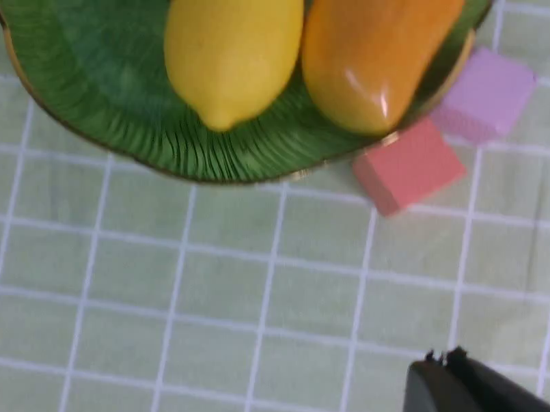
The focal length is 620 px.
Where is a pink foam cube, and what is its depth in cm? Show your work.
Pixel: (478, 111)
Opposite edges: (457, 80), (517, 120)
Size in the image = sqrt((517 - 457)^2 + (120 - 80)^2) = 72 px
True size ≈ 3.3 cm
Depth = focal length * true size / size in the image = 620 * 3.3 / 72 = 28.4 cm
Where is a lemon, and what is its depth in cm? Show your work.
Pixel: (232, 38)
Opposite edges: (166, 65), (294, 65)
Size in the image = 294 - 166 = 128 px
True size ≈ 6.3 cm
Depth = focal length * true size / size in the image = 620 * 6.3 / 128 = 30.5 cm
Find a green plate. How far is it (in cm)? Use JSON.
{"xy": [83, 43], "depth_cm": 34.1}
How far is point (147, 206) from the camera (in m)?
0.347
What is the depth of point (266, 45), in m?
0.287
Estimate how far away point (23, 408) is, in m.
0.346
